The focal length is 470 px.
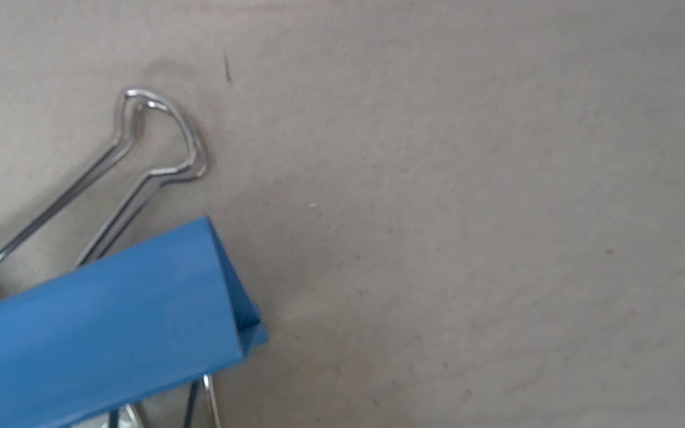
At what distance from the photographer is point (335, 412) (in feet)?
0.336

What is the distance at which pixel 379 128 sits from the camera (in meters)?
0.108

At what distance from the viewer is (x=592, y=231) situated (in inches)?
4.30

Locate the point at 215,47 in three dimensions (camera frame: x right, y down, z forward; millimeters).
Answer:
(-29, -35, 106)

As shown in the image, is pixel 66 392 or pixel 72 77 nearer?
pixel 66 392

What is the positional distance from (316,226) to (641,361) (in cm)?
7.0

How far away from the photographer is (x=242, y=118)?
106 mm

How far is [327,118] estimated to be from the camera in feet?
0.351

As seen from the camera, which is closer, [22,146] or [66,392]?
[66,392]

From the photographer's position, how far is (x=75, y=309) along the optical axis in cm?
7.4

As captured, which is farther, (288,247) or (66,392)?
(288,247)

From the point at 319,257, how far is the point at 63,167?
6.3 cm

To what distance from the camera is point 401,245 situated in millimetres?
106

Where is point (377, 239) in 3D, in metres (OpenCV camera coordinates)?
(0.006, 0.005, 0.106)

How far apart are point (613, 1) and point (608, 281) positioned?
2.10 inches

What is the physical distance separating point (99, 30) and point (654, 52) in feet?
0.390

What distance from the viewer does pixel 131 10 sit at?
0.106 metres

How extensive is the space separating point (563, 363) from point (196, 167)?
0.087 m

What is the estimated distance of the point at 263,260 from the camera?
0.104 metres

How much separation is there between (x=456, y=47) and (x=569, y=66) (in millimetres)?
23

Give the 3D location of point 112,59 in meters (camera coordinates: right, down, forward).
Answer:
(-0.054, -0.034, 0.104)
